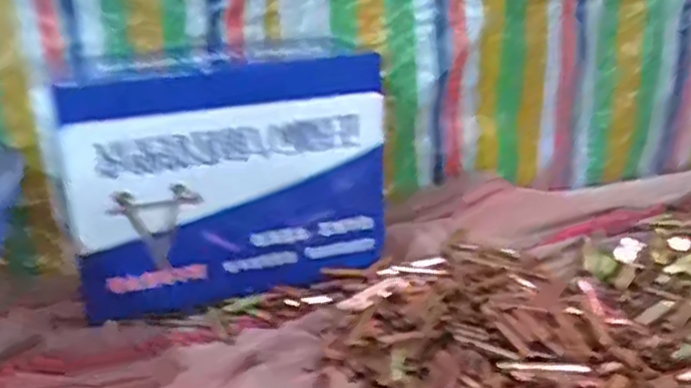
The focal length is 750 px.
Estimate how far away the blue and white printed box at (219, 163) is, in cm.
97.7
